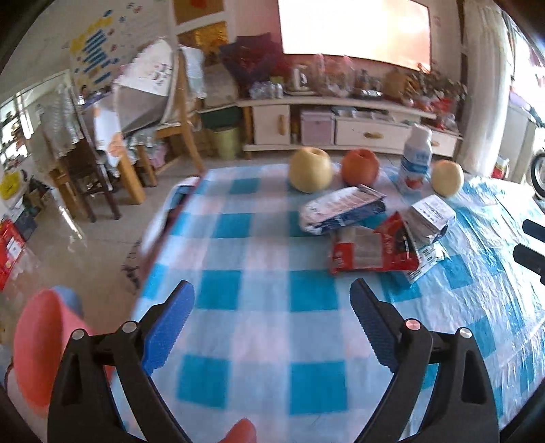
What's the depth to the point at <192, 90>? Write numbers in words.
=> one hundred centimetres
What's the depth of the point at <236, 127> in this frame? Write numbers in words.
=> one hundred thirty-seven centimetres
Find the depth of the point at <268, 92>. Write numbers in words.
=> one hundred thirteen centimetres
How far does the camera sit from the point at <164, 169>? Write numbers in words.
=> one hundred fifty-two centimetres
